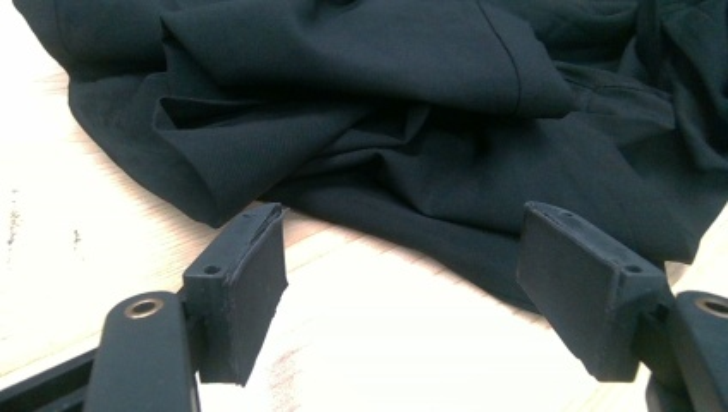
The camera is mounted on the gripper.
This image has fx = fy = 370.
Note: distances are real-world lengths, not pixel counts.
What distance is there between the point at (641, 289) and the point at (550, 292)? Answer in a sentence.

The real-world distance between the point at (641, 289) and the point at (550, 292) is approximately 2.1 centimeters.

What's the depth to the point at (136, 33)? Answer in a sentence.

From the lens, the point at (136, 33) is about 18.1 centimeters away.

I want to know how far the point at (23, 313) is from the camera. Answer in a sentence.

From where the picture was taken, the point at (23, 313) is about 12.5 centimeters away.

6 centimeters: is the point at (550, 292) farther than that from the camera? Answer yes or no.

Yes

In terms of distance from the camera, by what margin does the point at (411, 208) exceed the point at (641, 289)? Answer in a sentence.

The distance from the camera to the point at (411, 208) exceeds that to the point at (641, 289) by 8.9 centimeters.

